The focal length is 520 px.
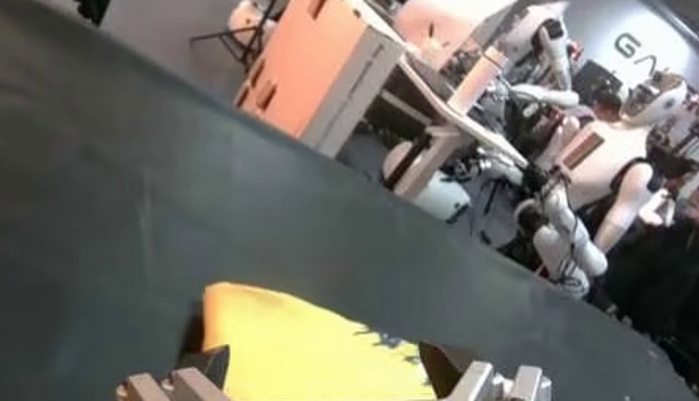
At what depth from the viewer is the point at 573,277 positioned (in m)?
2.255

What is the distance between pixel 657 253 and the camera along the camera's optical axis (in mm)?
3033

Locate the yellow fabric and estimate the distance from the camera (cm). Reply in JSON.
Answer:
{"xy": [306, 356], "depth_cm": 29.0}

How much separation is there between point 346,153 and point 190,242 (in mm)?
2889

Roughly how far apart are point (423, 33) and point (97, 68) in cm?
231.0

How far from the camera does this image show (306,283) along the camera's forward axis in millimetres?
397

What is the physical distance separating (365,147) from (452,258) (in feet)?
9.733

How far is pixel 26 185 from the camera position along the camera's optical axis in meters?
0.295

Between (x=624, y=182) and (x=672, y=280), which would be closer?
(x=624, y=182)

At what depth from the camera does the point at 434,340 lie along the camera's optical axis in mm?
449

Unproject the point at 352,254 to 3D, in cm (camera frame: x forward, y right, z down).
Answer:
(47.7, 0.2, 5.0)

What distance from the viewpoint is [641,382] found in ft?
2.257

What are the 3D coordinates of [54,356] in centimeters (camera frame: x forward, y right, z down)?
(22.5, -13.7, 7.2)

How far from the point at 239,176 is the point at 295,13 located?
1.309 metres

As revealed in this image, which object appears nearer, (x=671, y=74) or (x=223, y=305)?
(x=223, y=305)

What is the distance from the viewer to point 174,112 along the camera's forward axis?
0.479 meters

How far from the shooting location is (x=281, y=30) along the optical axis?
1.695 m

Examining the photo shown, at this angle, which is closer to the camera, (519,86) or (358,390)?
(358,390)
